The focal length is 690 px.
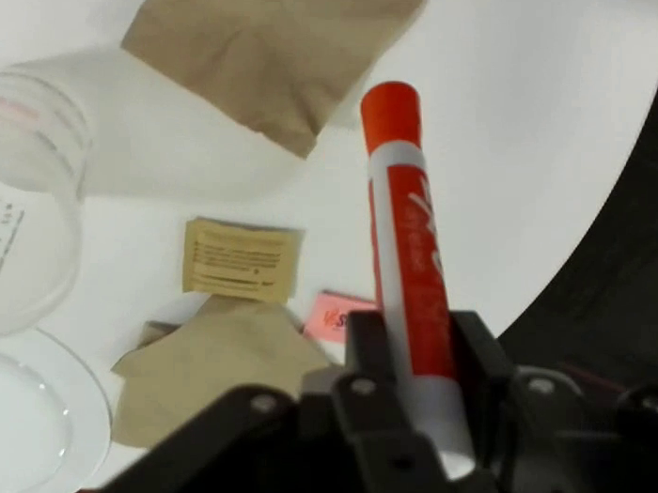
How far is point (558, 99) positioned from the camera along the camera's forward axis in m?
0.373

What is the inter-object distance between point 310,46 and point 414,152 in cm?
16.1

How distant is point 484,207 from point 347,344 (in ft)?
0.869

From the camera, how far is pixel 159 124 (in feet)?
1.149

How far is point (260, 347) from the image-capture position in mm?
429

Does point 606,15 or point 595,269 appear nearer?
point 606,15

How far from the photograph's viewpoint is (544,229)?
41.3 cm

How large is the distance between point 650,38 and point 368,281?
7.62 inches

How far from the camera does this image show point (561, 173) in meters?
0.395

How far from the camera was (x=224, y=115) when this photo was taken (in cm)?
35.3

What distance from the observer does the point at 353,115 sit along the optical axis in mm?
362

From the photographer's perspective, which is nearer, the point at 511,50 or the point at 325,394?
the point at 325,394

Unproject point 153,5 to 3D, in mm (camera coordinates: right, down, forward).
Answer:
(-79, -108, 311)

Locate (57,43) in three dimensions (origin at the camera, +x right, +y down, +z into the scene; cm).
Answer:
(-12.8, -9.6, 32.3)

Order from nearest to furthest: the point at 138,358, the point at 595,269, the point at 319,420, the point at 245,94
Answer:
1. the point at 319,420
2. the point at 245,94
3. the point at 138,358
4. the point at 595,269

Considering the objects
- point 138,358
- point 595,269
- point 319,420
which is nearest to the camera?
point 319,420

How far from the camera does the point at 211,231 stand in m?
0.384

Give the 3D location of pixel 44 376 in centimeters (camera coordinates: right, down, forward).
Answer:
(-17.6, 8.0, 41.3)

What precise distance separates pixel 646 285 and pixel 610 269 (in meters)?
0.088

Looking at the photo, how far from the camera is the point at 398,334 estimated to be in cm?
15.8

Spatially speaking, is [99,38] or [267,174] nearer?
[99,38]

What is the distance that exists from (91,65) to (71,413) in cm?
22.5

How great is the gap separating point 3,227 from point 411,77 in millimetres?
214
